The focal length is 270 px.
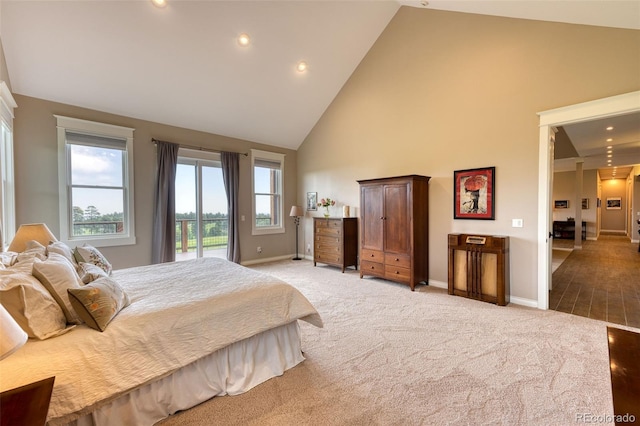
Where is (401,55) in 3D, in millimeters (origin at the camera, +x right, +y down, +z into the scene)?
(1439, -2781, 4844)

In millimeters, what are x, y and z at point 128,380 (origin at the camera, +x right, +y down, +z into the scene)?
(-1057, 924, 1514)

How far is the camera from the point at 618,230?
12234mm

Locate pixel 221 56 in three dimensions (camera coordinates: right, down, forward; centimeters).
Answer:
(-154, -244, 429)

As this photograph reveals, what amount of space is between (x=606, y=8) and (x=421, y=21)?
241cm

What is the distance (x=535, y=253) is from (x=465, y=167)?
1491 millimetres

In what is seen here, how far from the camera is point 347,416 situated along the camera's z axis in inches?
69.0

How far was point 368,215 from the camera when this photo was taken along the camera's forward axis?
16.3 ft

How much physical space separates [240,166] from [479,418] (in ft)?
18.7

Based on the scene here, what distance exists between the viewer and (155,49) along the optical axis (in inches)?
151

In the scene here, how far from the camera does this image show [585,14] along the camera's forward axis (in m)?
2.94

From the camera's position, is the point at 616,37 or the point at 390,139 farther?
the point at 390,139

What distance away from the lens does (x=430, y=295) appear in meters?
4.09

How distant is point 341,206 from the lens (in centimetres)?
611

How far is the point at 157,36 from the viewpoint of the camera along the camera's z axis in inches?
146

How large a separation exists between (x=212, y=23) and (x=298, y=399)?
4555mm

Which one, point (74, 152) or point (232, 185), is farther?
point (232, 185)

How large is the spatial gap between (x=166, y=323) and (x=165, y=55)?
3933 mm

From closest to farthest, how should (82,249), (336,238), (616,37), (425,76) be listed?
(82,249)
(616,37)
(425,76)
(336,238)

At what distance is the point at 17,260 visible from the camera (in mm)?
1884

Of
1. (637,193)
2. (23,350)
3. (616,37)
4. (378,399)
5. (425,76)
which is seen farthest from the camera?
(637,193)

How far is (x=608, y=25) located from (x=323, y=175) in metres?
4.80

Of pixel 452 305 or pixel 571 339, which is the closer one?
pixel 571 339
